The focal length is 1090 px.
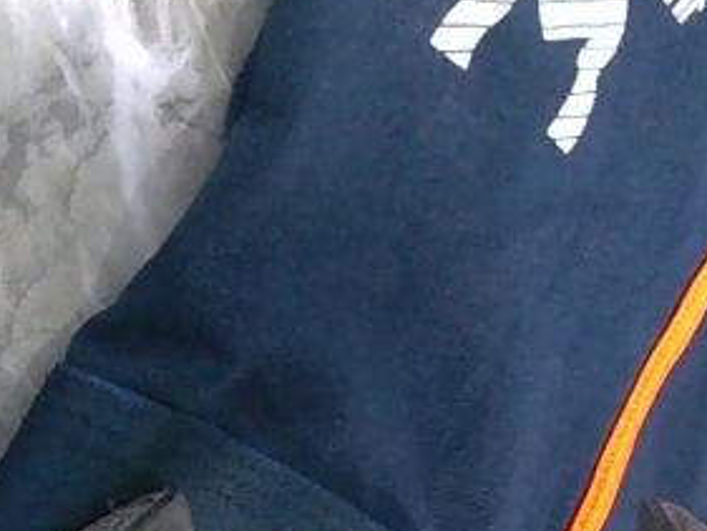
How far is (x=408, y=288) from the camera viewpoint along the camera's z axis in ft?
0.56

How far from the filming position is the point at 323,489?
164 millimetres

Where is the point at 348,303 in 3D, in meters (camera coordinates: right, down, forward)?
(0.000, 0.006, 0.164)

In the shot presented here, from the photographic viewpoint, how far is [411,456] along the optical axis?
0.18m

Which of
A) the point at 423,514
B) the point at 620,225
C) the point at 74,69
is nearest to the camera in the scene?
the point at 74,69

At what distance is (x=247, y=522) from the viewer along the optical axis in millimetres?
156

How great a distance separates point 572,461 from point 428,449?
4.1 centimetres

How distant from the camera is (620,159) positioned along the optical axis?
19.9cm

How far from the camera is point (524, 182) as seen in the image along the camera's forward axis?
7.21 inches

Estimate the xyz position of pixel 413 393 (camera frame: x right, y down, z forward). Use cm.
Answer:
(1.0, 2.1, 17.6)

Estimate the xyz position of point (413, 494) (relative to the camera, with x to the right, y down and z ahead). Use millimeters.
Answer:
(10, 38, 179)

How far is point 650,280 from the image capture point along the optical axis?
21.2 centimetres

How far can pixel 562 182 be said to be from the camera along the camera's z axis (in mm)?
190

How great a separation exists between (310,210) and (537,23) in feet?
0.17

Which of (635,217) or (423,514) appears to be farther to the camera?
(635,217)

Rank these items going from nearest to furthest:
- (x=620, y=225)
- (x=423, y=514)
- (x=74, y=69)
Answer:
(x=74, y=69)
(x=423, y=514)
(x=620, y=225)

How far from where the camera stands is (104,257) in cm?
14.2

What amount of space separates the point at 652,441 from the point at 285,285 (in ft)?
0.35

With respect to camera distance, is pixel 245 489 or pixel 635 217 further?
pixel 635 217

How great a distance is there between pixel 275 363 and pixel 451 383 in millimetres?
36

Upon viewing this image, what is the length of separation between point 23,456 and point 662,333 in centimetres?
13.4

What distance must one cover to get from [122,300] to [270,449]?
0.105 ft
